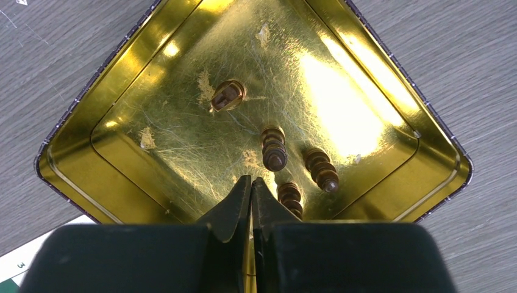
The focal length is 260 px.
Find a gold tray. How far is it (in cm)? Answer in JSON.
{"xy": [146, 155], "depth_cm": 18.9}
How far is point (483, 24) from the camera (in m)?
0.161
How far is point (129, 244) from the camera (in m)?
0.032
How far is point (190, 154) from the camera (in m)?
0.188
